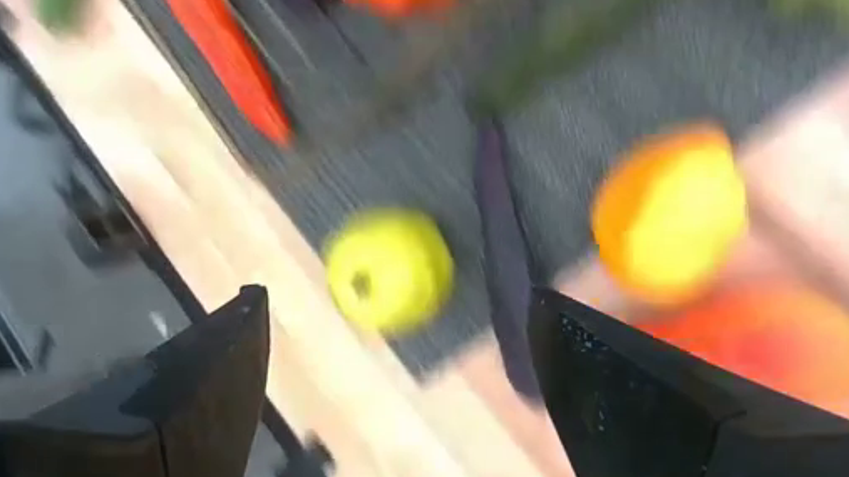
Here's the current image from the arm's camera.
(1) If one person said the green apple at 389,268 is left of the orange-yellow fruit at 668,203 and another said the orange-yellow fruit at 668,203 is left of the green apple at 389,268, which claim would be right, the second claim or the first claim?
(a) the second claim (b) the first claim
Solution: b
(2) To set a sponge in the same half of the image as the orange-yellow fruit at 668,203, should the robot put it in the right or left half?
(a) left (b) right
Solution: b
